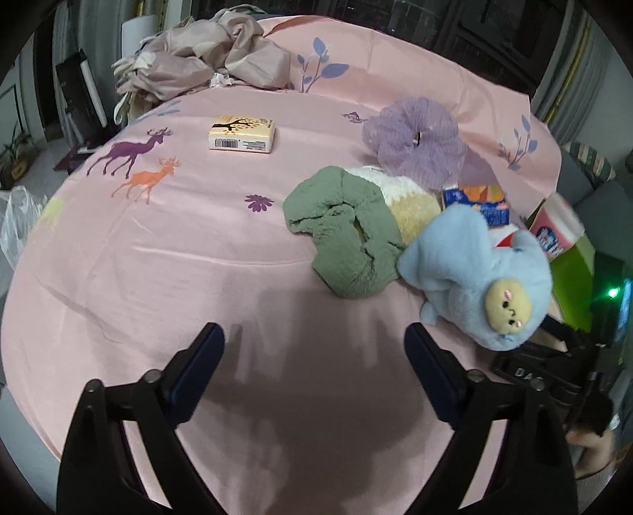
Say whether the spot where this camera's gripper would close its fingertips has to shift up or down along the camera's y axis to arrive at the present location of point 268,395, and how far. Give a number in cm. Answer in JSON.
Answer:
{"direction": "down", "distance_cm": 3.8}

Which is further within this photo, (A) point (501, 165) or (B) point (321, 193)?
(A) point (501, 165)

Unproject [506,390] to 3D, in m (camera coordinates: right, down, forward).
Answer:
(0.064, 0.044, 0.054)

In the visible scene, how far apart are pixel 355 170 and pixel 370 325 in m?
0.139

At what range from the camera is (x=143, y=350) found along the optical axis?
0.359 feet

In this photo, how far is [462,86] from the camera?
1.312ft

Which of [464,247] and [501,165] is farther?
[501,165]

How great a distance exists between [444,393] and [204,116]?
386 millimetres

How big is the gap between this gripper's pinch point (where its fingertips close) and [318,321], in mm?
18

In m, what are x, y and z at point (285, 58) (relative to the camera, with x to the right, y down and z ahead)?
(-0.061, -0.392, 0.349)

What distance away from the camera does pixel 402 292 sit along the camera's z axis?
174mm

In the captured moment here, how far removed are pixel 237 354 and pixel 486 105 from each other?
0.722 m

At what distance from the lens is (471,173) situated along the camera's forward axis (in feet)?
0.790

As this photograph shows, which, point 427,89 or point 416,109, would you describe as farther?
point 427,89

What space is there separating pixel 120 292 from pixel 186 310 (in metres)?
0.055

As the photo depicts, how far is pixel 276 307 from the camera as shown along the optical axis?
0.148 m

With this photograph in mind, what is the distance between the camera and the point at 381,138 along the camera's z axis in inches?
8.41

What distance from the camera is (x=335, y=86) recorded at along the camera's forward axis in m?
0.440

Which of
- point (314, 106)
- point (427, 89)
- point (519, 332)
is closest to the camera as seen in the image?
point (519, 332)

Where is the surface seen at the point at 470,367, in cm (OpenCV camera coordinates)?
(11.8, 8.2, 14.6)

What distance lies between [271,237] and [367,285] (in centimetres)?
7.8

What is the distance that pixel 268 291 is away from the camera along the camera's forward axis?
0.153 m

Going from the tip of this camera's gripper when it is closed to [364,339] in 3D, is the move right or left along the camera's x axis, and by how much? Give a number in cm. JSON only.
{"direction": "right", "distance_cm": 3.0}

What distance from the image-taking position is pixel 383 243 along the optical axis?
0.164 metres

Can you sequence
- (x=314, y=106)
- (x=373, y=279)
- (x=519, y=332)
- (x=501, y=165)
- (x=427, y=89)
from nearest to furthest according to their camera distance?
1. (x=519, y=332)
2. (x=373, y=279)
3. (x=314, y=106)
4. (x=427, y=89)
5. (x=501, y=165)

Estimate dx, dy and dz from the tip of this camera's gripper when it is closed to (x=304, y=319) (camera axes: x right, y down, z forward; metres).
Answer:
(-0.007, 0.002, 0.017)

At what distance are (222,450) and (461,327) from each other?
156 millimetres
